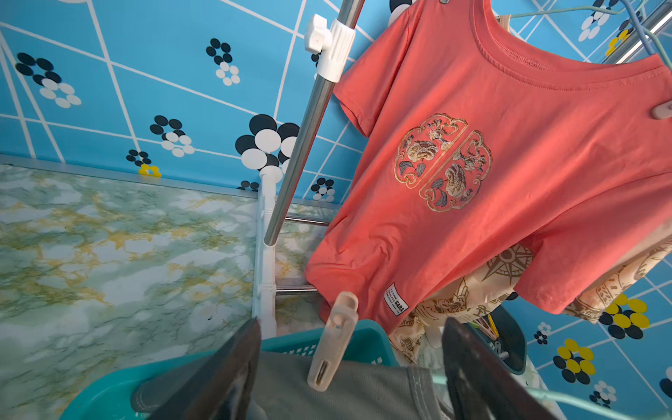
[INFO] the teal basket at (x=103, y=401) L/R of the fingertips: left
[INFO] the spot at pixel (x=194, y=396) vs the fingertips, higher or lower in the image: lower
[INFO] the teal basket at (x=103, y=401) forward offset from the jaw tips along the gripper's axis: 5cm
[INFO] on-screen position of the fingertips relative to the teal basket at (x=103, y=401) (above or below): above
